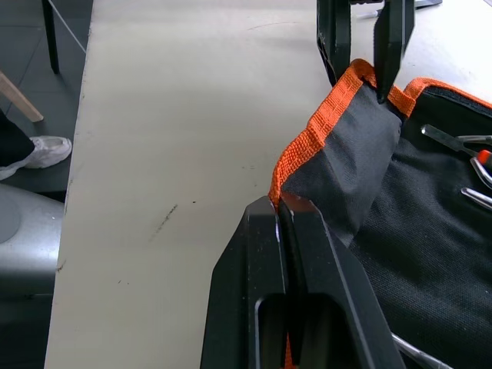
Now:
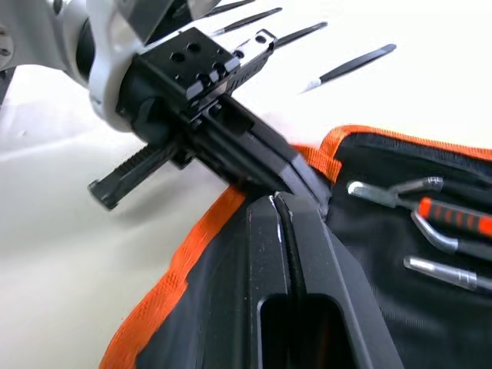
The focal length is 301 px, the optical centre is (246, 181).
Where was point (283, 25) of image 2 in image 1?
out of view
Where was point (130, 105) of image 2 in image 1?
out of view
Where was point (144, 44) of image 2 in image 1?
out of view
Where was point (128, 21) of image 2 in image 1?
out of view
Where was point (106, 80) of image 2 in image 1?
out of view
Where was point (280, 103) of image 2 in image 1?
hidden
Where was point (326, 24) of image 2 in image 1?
out of view
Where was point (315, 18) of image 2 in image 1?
out of view
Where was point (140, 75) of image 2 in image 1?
out of view
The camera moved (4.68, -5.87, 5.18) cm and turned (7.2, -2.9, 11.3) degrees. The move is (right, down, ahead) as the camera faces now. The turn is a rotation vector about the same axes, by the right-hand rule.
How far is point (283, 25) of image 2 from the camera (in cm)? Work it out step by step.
Match in image 1: out of view, so can't triangulate
Depth ≈ 33.8 cm
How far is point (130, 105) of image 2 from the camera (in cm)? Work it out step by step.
Match in image 1: out of view, so can't triangulate
Depth ≈ 12.6 cm
